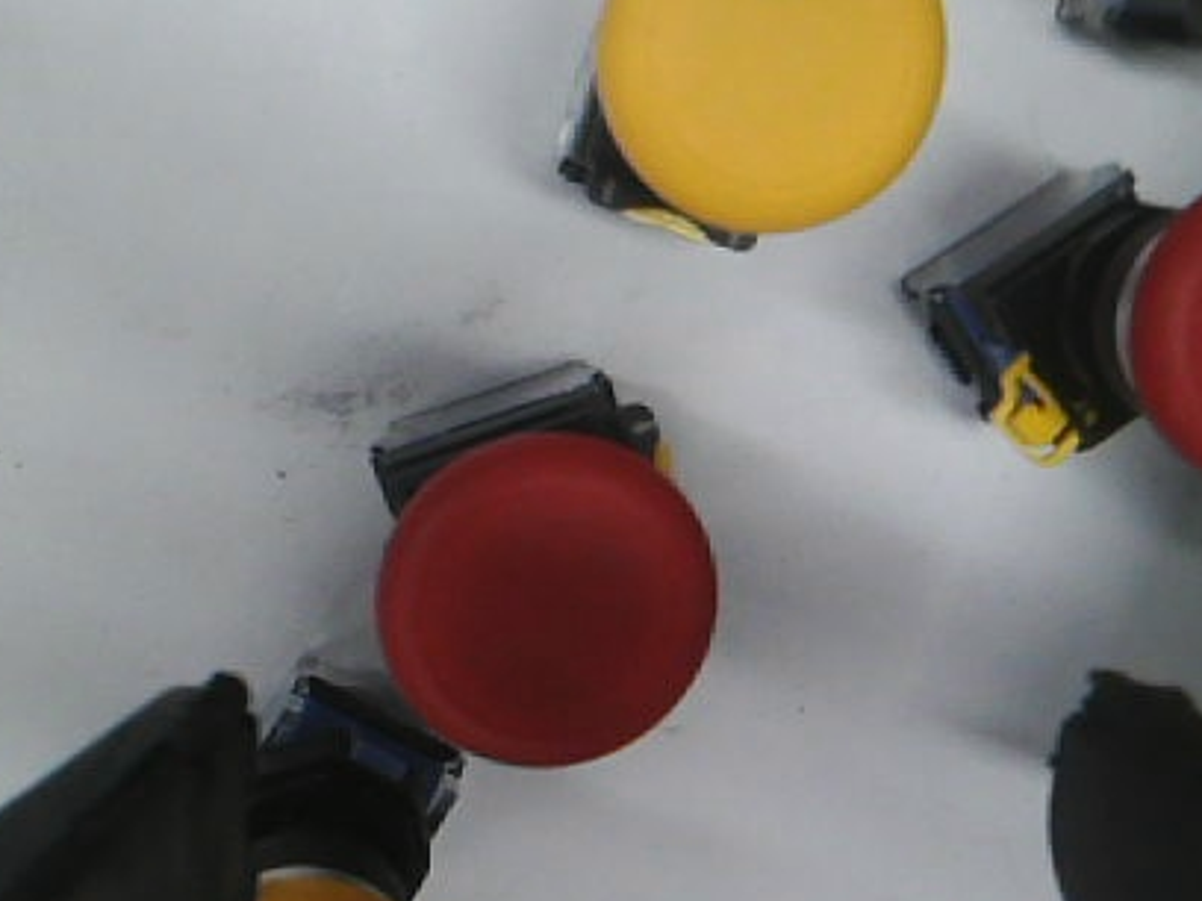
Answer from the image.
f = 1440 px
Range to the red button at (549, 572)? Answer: About 0.159 m
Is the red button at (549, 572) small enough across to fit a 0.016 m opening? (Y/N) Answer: N
